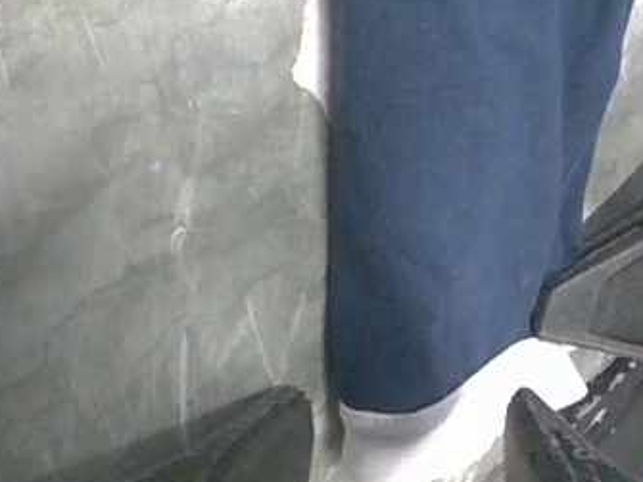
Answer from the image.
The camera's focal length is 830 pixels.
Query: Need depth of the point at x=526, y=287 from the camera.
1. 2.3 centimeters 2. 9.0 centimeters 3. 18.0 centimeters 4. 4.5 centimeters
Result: 3. 18.0 centimeters
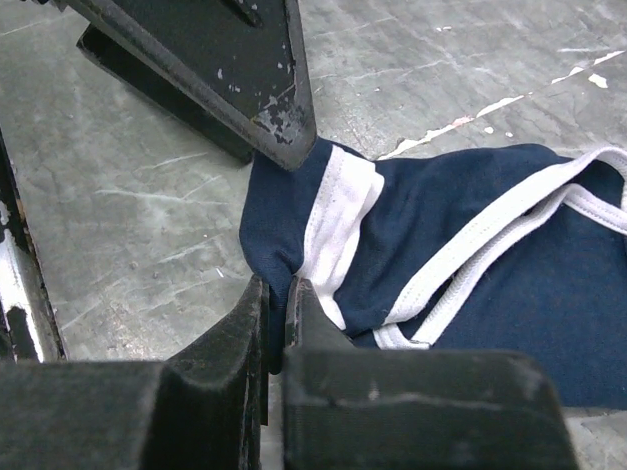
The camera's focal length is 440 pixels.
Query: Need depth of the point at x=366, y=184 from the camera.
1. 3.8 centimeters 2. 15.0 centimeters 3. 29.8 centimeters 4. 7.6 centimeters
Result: 2. 15.0 centimeters
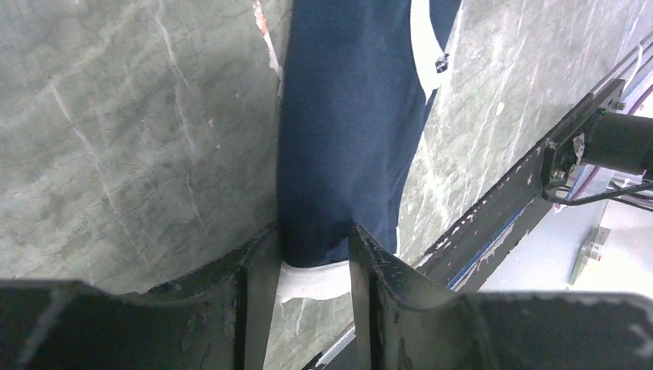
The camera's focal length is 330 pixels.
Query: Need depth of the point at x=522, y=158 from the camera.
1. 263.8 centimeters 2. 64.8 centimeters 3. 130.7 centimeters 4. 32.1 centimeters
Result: 4. 32.1 centimeters
